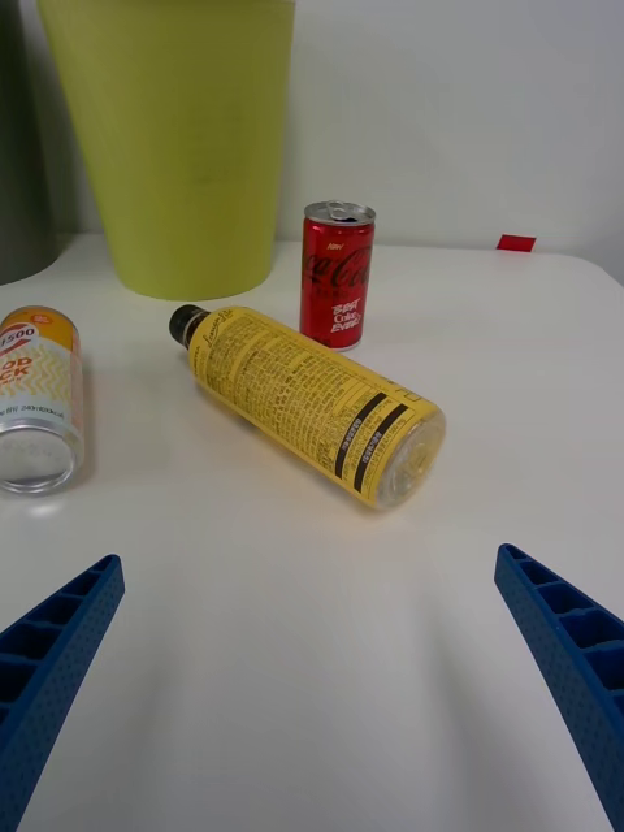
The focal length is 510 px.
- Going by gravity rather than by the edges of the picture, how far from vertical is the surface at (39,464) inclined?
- 3°
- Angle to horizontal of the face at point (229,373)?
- 71°
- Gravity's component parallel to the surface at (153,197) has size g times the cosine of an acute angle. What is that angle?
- 5°
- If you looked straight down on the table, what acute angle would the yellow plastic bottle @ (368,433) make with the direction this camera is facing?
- 53°
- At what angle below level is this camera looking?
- 38°
